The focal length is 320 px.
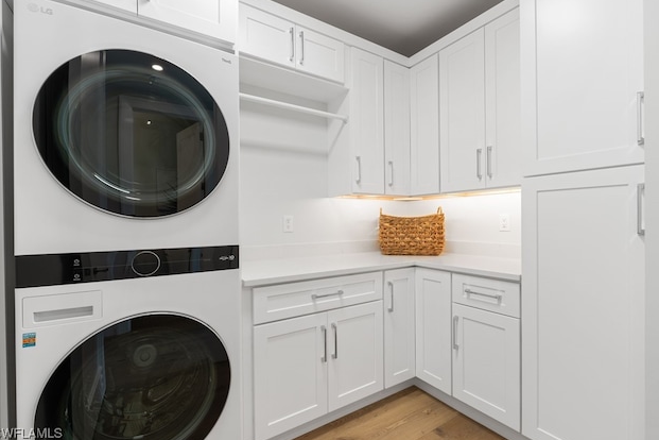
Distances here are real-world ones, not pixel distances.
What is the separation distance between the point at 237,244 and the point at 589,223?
4.79ft

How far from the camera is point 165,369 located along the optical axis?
1.15 meters

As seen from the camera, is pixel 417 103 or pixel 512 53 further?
pixel 417 103

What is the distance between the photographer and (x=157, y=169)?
3.71 feet

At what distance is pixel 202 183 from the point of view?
3.98 ft

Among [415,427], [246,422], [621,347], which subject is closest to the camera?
[621,347]

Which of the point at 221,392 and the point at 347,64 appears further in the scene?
the point at 347,64

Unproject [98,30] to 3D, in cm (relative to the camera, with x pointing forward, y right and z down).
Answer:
(105, -77, -63)

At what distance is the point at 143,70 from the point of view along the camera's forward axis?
111 cm

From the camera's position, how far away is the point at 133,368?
1096 mm

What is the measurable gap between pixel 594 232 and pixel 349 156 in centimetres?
139

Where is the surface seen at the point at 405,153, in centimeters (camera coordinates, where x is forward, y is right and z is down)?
(246, 59, -51)

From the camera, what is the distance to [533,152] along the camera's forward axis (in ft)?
4.93

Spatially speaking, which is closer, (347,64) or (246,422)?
(246,422)

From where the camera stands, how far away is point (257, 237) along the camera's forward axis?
7.05 feet

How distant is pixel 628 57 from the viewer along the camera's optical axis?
3.99 ft

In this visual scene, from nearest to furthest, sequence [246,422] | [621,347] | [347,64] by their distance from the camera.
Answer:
[621,347], [246,422], [347,64]

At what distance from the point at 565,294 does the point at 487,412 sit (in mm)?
783

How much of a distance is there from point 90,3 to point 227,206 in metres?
0.83

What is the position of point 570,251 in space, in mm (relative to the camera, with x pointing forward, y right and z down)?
(1376, 1044, 136)

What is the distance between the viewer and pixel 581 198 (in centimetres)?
134

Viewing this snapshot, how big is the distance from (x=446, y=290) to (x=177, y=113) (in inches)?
65.7

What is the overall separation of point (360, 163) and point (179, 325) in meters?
1.51
